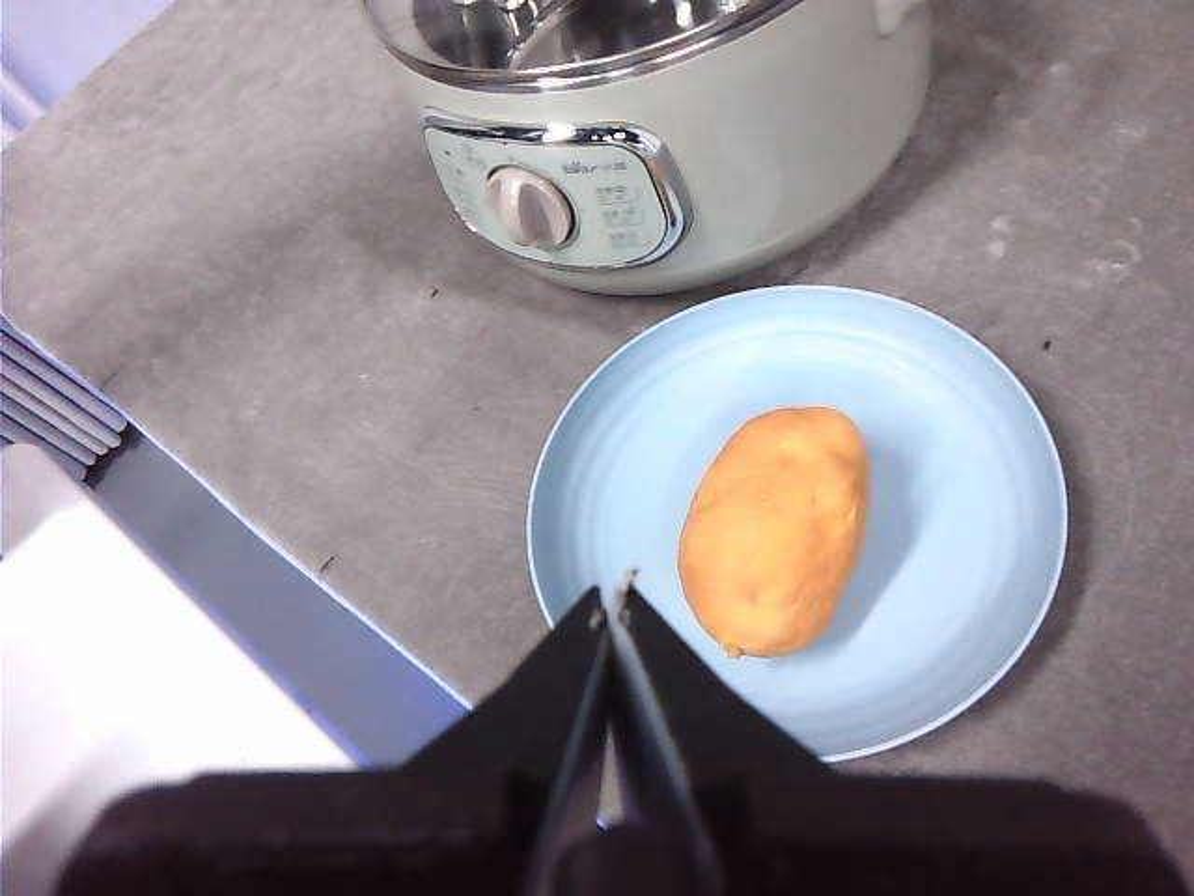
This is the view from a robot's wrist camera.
If a sideways scanning beam hits the lid after the orange-brown oval potato, is it travelling toward the right or left?
[a] left
[b] right
a
If a robot correctly reported which side of the lid the orange-brown oval potato is on, what did it report, left or right?
[a] right
[b] left
a
